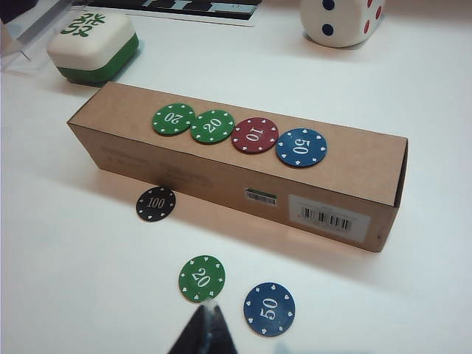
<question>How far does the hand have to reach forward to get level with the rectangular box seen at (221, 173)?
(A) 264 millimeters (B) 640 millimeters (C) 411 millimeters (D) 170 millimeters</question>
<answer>(D) 170 millimeters</answer>
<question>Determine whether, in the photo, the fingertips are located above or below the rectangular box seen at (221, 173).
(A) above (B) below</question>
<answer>(B) below</answer>
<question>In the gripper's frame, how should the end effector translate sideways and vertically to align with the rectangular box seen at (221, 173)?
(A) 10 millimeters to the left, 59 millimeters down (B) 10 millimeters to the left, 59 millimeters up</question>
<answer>(A) 10 millimeters to the left, 59 millimeters down</answer>
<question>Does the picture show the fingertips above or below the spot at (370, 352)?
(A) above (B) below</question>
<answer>(A) above</answer>
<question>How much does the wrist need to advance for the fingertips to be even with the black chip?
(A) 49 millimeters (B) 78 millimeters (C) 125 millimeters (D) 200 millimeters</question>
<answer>(D) 200 millimeters</answer>
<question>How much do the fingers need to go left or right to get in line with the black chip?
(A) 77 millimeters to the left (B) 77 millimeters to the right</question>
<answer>(A) 77 millimeters to the left</answer>
